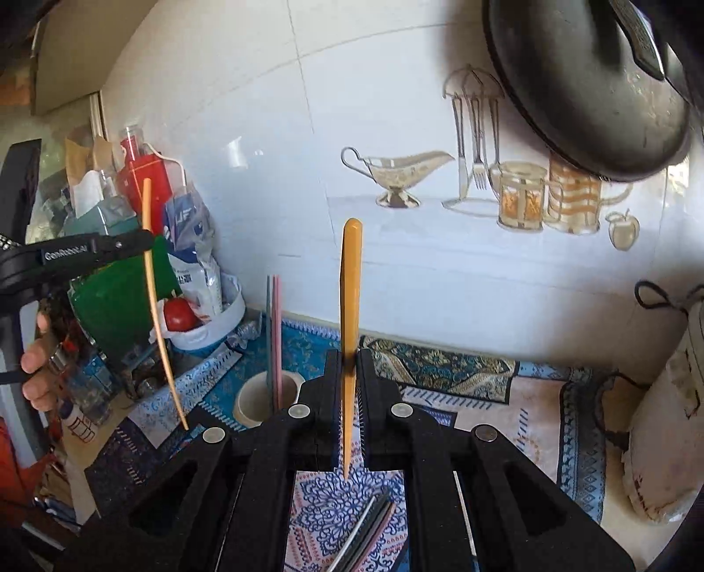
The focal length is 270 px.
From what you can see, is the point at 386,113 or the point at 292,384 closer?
the point at 386,113

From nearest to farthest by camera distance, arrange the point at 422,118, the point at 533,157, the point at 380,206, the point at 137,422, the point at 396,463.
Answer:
the point at 396,463 < the point at 533,157 < the point at 422,118 < the point at 380,206 < the point at 137,422

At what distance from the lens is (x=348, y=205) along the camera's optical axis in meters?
0.346

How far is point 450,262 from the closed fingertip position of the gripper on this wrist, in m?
0.242

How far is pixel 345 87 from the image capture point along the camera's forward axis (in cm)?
25.2

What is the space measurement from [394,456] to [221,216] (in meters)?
0.528

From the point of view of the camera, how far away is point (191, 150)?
0.422 meters

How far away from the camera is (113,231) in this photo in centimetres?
41.7

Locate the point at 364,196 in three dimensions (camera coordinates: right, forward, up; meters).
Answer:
(0.026, 0.328, 0.119)

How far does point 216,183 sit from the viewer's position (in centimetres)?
44.0

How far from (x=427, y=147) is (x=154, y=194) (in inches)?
22.69

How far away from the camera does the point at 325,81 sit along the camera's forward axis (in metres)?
0.256

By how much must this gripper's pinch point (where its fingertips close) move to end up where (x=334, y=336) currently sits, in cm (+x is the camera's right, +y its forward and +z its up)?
(-1.8, 32.6, -4.1)

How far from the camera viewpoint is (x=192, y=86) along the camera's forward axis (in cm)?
33.2

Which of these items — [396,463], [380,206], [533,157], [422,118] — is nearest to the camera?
[396,463]

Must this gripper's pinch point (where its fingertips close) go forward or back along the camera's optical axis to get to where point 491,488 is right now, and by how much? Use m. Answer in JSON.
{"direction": "back", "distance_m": 0.088}

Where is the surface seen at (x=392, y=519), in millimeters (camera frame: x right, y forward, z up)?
(56, 228, -265)

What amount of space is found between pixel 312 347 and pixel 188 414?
0.894ft

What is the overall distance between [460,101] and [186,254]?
43.5cm

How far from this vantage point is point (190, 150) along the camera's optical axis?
1.384ft

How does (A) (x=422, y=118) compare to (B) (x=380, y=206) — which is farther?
(B) (x=380, y=206)

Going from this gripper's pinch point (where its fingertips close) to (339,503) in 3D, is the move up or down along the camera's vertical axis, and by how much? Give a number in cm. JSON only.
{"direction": "down", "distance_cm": 22.2}

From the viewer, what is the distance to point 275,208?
0.407 meters

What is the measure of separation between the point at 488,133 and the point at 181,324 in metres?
0.565

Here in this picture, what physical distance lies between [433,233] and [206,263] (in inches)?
14.19

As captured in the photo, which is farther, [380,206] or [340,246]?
[340,246]

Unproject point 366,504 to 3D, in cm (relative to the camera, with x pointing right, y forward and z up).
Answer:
(2.7, 25.2, -25.6)
